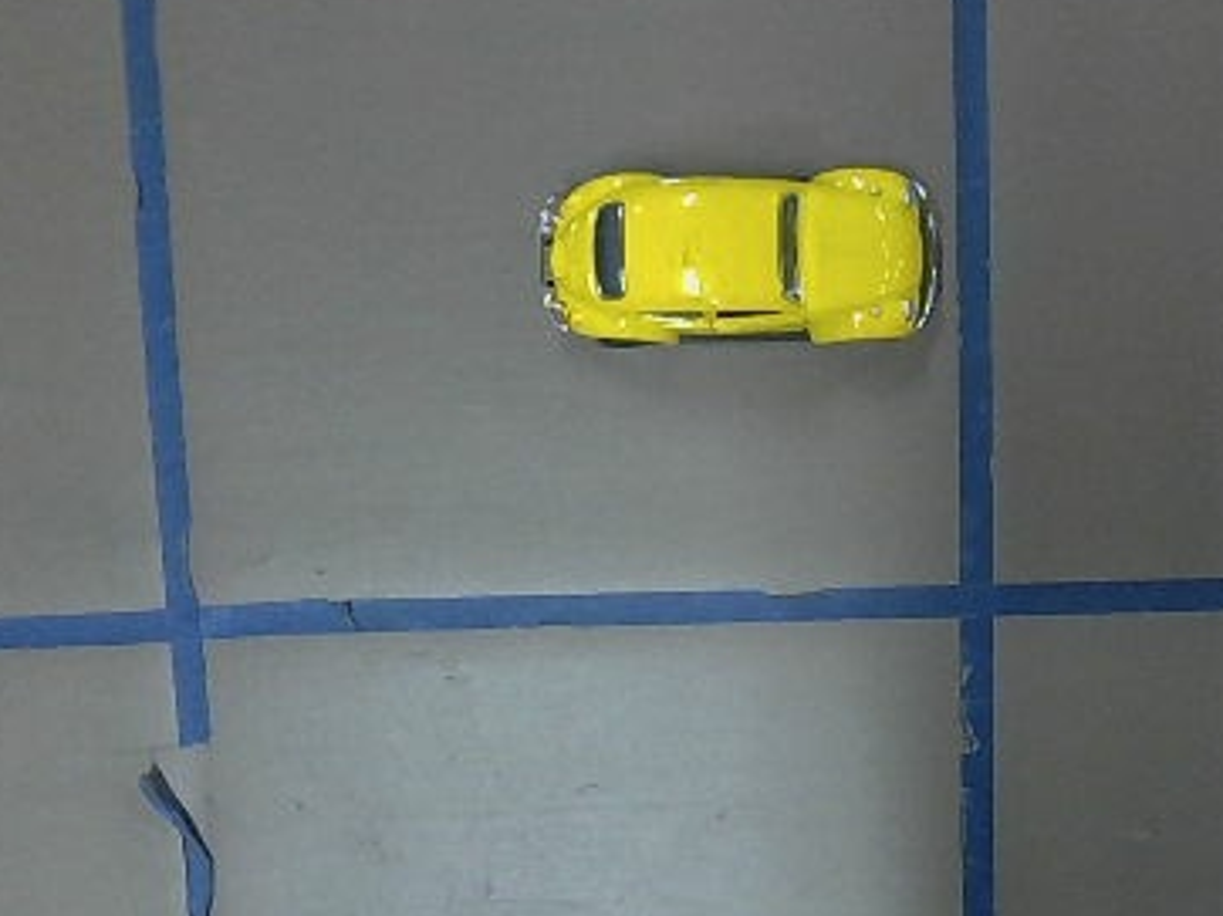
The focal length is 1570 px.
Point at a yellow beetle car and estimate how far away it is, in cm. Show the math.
Pixel: (646, 255)
Edge pixels: (541, 260), (937, 254)
Size in the image = √((937 − 541)² + (260 − 254)²) = 396 px
Physical size ≈ 11.2 cm
Distance = focal length × physical size / size in the image = 1570 × 11.2 / 396 = 44.4 cm
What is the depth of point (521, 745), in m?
0.482
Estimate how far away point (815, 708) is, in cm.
47.9
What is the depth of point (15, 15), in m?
0.457
